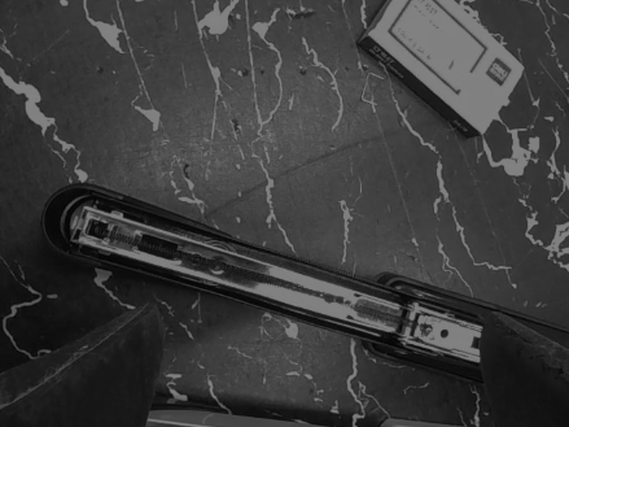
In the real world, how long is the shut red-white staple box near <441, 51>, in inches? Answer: 2.7
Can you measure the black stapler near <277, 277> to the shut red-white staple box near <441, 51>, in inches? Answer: 4.8
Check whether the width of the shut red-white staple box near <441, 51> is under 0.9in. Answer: No
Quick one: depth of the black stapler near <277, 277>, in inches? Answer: 8.4
